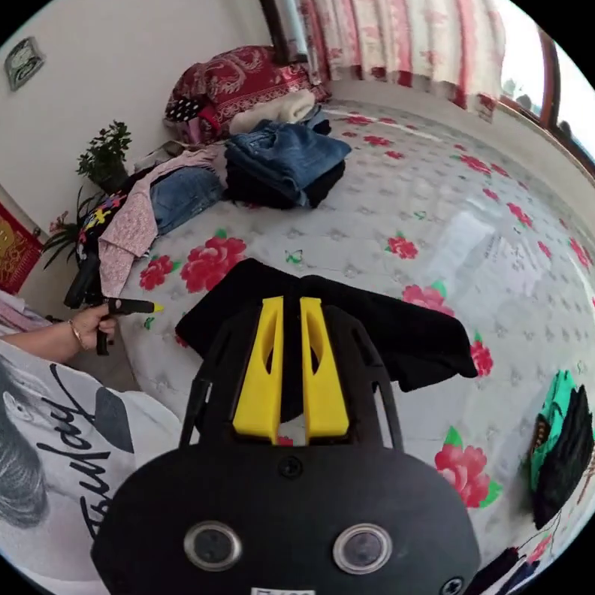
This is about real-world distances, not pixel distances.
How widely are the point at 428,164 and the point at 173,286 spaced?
117.6cm

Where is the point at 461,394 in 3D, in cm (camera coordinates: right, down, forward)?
(35.6, 20.0, 34.4)

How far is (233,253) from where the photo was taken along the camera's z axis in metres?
0.592

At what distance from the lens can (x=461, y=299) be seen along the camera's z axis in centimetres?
44.9

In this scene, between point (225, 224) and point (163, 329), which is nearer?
point (163, 329)

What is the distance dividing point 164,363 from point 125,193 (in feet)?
2.572

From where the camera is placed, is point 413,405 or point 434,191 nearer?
point 413,405

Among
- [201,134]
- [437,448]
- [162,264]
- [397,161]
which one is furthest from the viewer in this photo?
[201,134]

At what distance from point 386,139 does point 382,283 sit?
100.9cm

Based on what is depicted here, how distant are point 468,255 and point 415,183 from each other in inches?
14.73

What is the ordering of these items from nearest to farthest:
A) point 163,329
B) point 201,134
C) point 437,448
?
1. point 437,448
2. point 163,329
3. point 201,134

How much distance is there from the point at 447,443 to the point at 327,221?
64.6cm

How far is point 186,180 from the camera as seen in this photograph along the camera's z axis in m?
0.720

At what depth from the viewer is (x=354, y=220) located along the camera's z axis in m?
0.611

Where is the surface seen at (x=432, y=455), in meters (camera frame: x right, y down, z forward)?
(0.272, 0.303, 0.294)

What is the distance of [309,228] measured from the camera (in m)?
0.611

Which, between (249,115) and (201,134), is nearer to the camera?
(249,115)

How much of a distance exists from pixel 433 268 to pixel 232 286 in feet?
1.723

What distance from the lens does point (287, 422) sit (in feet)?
1.158

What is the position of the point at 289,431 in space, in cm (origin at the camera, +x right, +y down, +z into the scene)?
(-1.1, 24.7, 34.3)

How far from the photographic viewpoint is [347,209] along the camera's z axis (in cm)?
63.8

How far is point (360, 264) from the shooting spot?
1.725 feet

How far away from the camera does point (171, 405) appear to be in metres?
0.382
